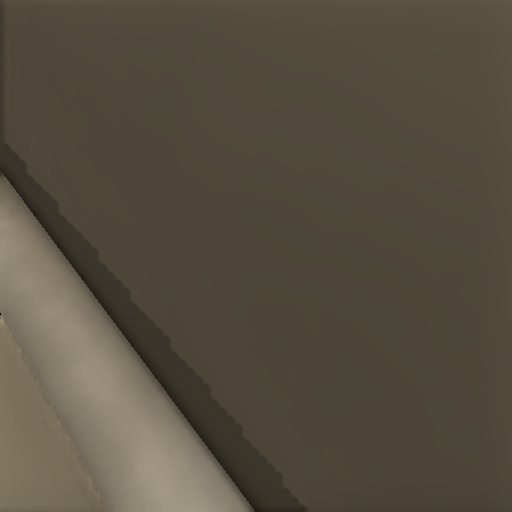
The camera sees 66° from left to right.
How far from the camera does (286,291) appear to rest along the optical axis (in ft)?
0.448

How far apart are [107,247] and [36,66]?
0.123 meters

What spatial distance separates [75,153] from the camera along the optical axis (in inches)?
9.92

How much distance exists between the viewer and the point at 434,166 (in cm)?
7.8

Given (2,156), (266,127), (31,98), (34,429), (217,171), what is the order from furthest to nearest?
(2,156), (31,98), (217,171), (266,127), (34,429)

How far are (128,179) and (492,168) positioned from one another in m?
0.173

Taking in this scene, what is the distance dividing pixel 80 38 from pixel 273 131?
12.4cm

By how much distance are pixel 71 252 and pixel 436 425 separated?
0.384 metres

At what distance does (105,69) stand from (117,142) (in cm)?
3.4

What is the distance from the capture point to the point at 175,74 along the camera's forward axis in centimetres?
13.2

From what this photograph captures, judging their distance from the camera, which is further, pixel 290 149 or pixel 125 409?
pixel 125 409

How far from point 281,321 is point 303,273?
30mm

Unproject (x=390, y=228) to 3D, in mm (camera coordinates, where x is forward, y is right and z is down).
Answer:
(92, 32, -7)

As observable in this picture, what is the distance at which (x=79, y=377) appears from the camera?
0.346 metres

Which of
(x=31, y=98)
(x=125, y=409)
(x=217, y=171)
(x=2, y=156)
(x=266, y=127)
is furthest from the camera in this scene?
(x=2, y=156)

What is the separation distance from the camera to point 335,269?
113 mm

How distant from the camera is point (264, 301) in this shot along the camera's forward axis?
0.495ft

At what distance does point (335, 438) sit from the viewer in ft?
0.506

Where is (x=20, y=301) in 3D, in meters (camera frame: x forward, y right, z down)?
(0.395, -0.238, 0.046)

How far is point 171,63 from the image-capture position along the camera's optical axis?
131 millimetres

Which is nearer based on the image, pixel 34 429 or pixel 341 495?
pixel 34 429

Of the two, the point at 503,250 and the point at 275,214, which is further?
the point at 275,214

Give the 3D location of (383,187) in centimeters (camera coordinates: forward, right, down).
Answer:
(8.9, 2.9, -1.6)
